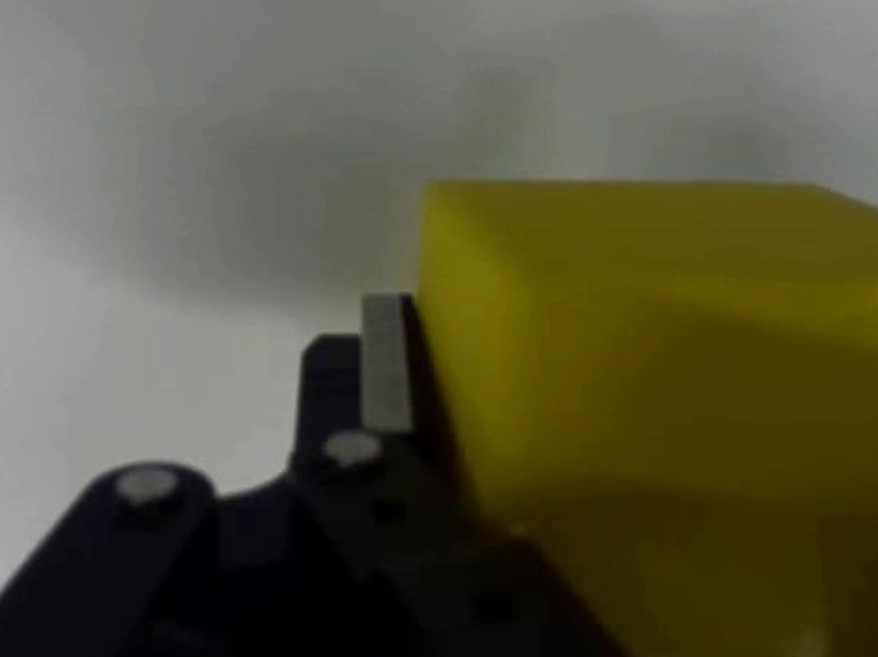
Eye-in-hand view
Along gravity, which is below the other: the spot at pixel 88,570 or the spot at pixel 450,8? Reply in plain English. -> The spot at pixel 450,8 is lower.
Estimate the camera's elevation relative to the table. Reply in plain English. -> It's 20.0 cm up.
